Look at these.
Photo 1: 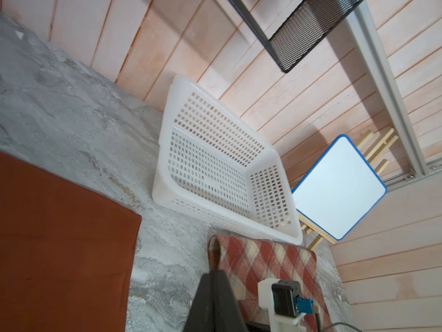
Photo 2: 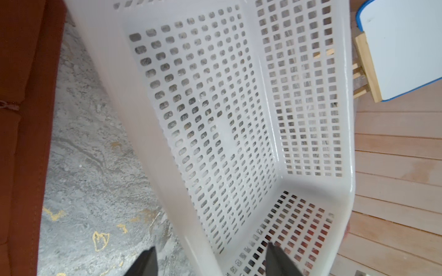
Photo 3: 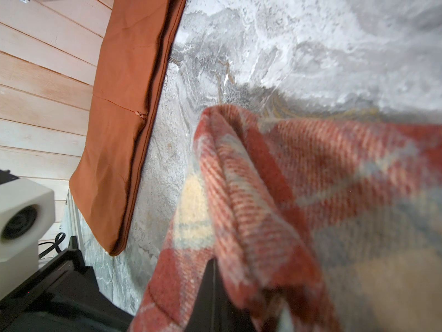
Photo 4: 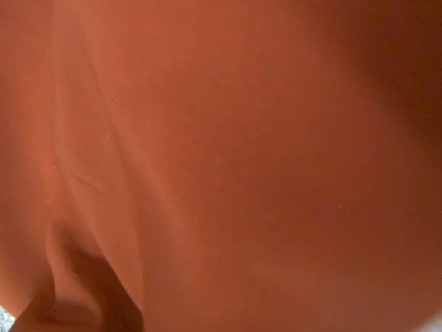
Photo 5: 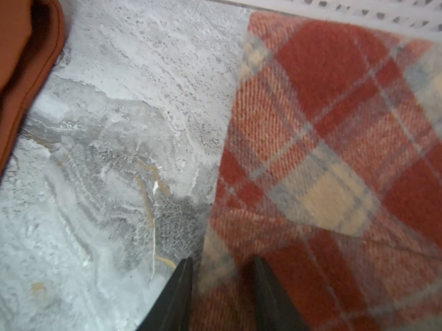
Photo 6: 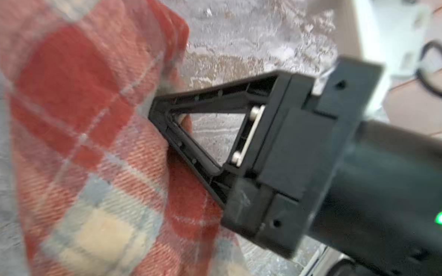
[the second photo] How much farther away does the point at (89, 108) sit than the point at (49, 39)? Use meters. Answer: 0.022 meters, approximately.
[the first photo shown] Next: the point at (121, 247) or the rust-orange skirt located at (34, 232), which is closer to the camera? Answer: The rust-orange skirt located at (34, 232).
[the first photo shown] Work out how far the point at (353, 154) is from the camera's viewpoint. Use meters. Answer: About 0.494 meters.
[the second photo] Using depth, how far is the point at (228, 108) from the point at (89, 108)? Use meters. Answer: That's roughly 0.154 meters.
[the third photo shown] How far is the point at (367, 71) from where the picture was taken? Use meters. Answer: About 0.074 meters from the camera.
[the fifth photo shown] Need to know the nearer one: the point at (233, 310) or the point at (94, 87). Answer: The nearer one is the point at (233, 310).
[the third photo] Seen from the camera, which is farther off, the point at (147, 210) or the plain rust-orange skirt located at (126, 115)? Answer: The plain rust-orange skirt located at (126, 115) is more distant.
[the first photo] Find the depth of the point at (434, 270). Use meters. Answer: 0.584 meters.
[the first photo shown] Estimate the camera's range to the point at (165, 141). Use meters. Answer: I'd estimate 0.268 meters.
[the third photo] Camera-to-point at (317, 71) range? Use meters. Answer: 0.088 meters or so.
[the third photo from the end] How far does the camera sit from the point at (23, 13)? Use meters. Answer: I'd estimate 0.097 meters.
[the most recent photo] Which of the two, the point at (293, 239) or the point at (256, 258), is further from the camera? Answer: The farther one is the point at (256, 258).
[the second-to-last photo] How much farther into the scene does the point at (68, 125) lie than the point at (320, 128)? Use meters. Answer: The point at (68, 125) sits 0.023 meters further back.
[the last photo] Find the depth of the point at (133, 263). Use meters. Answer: I'd say 0.114 meters.
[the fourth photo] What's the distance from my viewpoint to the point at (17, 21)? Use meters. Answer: That's 0.098 meters.
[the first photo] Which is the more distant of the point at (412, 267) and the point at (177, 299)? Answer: The point at (412, 267), I'd say.
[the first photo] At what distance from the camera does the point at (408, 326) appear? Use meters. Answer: I'd say 0.576 meters.
